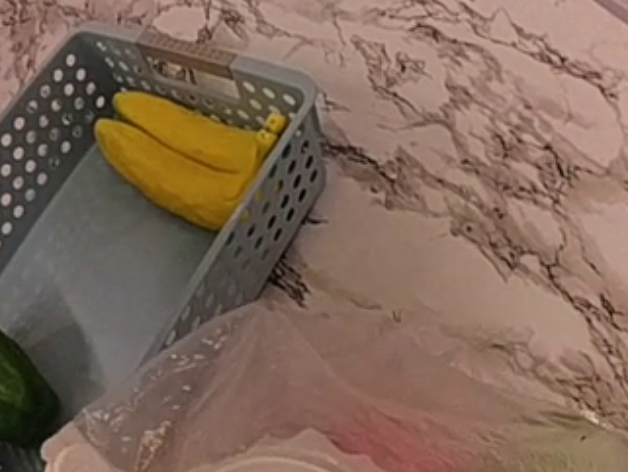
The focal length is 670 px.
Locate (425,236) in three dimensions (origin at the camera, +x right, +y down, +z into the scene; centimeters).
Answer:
(6.8, 0.0, 40.7)

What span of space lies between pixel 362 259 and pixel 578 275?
0.130 meters

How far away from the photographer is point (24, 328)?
433 millimetres

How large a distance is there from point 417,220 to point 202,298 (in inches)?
5.85

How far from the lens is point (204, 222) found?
415 millimetres

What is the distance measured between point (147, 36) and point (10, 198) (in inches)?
5.90

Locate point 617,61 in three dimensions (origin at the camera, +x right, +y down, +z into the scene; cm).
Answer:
(21.7, -12.7, 44.2)

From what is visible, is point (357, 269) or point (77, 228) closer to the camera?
point (357, 269)

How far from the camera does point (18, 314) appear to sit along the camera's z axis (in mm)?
439

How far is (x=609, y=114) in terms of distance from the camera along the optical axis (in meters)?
0.422

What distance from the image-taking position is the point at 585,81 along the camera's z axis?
0.439 meters

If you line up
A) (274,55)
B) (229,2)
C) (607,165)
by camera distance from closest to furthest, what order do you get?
(607,165) < (274,55) < (229,2)

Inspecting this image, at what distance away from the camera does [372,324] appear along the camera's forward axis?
1.269 feet

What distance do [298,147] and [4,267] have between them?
0.244 m

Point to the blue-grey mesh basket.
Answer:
(261,214)

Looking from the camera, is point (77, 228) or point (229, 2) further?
point (229, 2)

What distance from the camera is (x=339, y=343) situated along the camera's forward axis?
38.7 cm

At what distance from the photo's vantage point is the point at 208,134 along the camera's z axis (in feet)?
1.420
